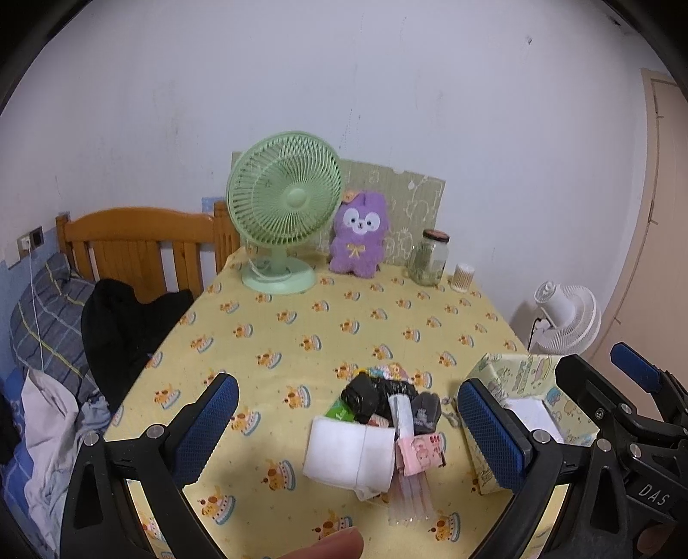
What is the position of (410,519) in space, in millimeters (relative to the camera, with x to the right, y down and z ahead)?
(63, 217, 190)

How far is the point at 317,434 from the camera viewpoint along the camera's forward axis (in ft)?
0.795

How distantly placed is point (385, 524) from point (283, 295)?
454mm

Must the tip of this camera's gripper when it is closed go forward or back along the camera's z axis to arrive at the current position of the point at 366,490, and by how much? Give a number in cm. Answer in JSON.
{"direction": "forward", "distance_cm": 8.0}

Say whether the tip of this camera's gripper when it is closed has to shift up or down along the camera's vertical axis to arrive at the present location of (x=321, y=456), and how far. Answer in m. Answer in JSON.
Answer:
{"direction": "down", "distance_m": 0.119}

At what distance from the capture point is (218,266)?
2.376ft

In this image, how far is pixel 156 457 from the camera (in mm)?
50

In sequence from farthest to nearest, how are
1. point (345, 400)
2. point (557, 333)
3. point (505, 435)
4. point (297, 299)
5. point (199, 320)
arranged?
point (557, 333) → point (297, 299) → point (199, 320) → point (345, 400) → point (505, 435)

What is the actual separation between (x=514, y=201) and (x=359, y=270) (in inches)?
21.63

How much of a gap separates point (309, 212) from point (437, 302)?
1.204 feet

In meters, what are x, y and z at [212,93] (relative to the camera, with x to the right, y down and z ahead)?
(-0.374, -0.577, 0.493)

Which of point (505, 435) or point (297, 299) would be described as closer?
point (505, 435)

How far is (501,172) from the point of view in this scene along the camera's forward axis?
630mm

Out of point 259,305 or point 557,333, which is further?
point 557,333

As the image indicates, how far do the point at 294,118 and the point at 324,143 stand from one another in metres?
0.279

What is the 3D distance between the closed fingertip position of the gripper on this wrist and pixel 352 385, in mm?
167

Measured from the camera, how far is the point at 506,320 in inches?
35.07

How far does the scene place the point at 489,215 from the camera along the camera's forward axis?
69.9 cm

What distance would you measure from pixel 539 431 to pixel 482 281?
0.852 metres

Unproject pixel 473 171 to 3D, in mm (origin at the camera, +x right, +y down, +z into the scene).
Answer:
(366, -371, 634)

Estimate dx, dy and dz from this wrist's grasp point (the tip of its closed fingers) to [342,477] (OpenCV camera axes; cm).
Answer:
(-0.3, 13.7, 8.6)

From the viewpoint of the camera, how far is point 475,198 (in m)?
0.674

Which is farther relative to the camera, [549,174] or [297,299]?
[549,174]

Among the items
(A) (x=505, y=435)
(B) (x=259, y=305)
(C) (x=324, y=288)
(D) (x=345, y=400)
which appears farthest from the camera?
(C) (x=324, y=288)

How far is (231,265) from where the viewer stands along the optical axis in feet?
2.033

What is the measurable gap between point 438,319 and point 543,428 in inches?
12.57

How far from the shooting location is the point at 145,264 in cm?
71.7
